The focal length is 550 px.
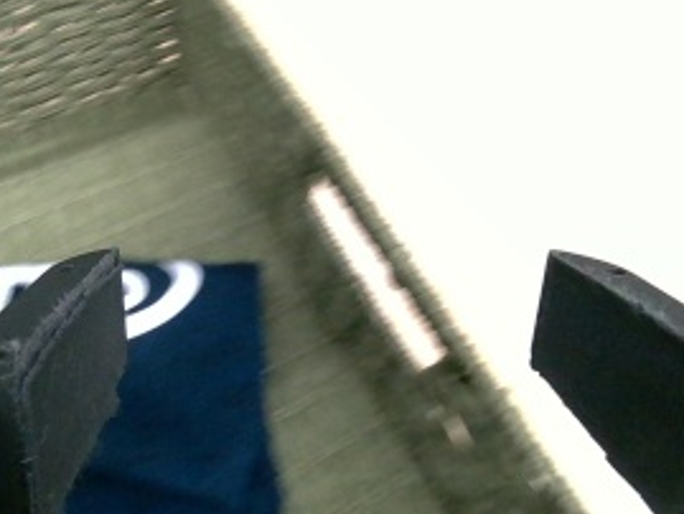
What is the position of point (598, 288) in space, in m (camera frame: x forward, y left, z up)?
(0.087, -0.038, -0.005)

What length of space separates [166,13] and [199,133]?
0.223 feet

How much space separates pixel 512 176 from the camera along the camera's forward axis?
13.64 inches

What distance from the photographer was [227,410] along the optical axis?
245 millimetres

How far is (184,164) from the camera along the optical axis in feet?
0.99

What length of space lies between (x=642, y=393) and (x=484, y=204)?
26.2 centimetres

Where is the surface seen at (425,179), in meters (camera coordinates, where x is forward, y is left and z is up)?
(0.336, -0.049, 0.046)

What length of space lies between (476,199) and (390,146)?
0.06 metres

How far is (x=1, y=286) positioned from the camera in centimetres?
25.6

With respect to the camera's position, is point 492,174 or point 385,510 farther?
point 492,174

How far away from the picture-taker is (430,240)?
1.048 ft

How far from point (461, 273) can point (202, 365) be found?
5.92 inches

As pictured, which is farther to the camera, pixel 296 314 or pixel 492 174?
pixel 492 174

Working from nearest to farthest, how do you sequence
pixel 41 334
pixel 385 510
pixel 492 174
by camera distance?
1. pixel 41 334
2. pixel 385 510
3. pixel 492 174

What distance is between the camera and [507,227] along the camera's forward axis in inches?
13.05

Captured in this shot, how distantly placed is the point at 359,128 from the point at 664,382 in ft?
0.93

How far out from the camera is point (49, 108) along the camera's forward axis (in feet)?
0.98

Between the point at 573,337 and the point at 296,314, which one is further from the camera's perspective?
the point at 296,314

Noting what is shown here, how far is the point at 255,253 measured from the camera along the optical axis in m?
0.29

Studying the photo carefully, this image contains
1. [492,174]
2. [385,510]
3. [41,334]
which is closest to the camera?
[41,334]

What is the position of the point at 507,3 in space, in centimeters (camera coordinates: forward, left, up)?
(40.8, -11.8, 18.3)

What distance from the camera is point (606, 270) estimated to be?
91 mm

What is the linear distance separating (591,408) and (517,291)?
0.23 meters
